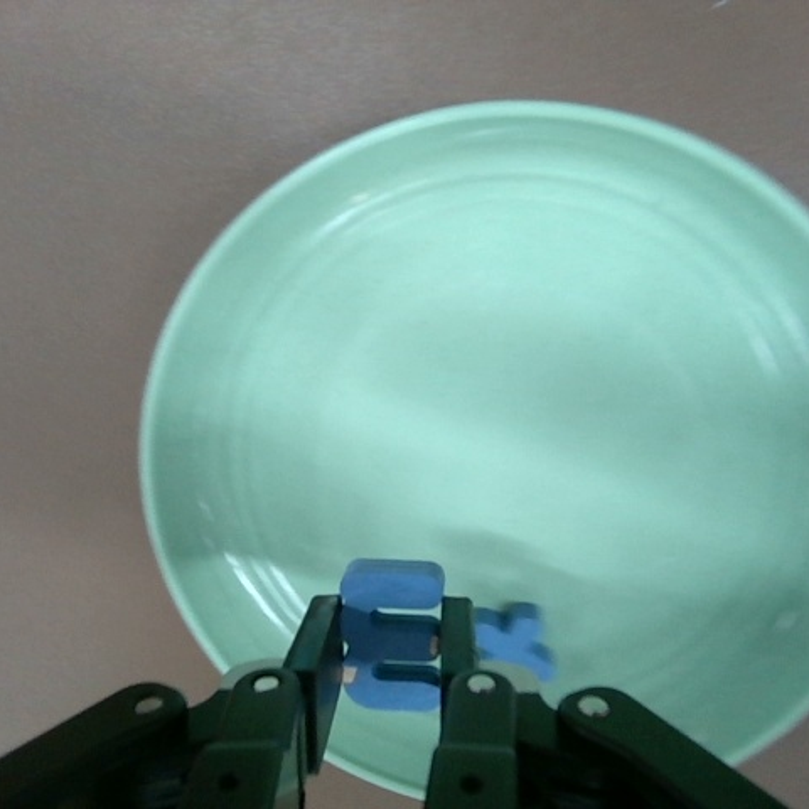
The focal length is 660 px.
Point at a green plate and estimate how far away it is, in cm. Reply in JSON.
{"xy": [594, 337], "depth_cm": 17.7}
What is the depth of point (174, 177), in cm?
18.5
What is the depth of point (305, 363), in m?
0.188
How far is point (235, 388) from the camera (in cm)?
18.7
